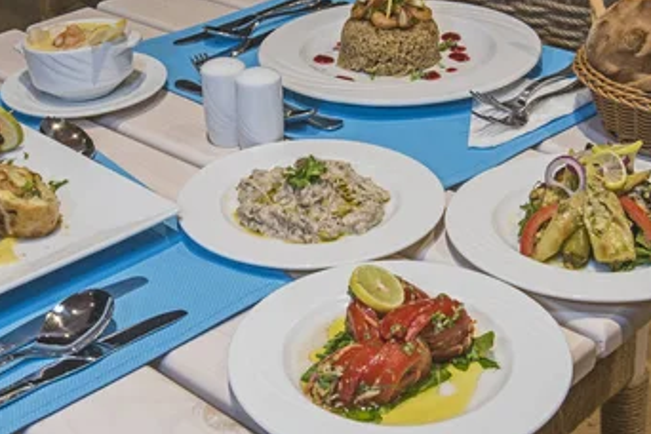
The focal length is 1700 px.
Find the depth of the white saucer located at (92, 107).
Answer: 138 cm
depth of the silver cutlery located at (4, 398)
Answer: 102 cm
does the camera sit more than 200 cm from the blue placemat located at (16, 307)
Yes or no?
Answer: No
Based on this photo, what's the distance between the blue placemat located at (16, 307) and the silver cutlery located at (4, 398)?
Answer: 10 cm
How far off is the white saucer located at (92, 107) from the spot at pixel (495, 349)?
Answer: 49 cm
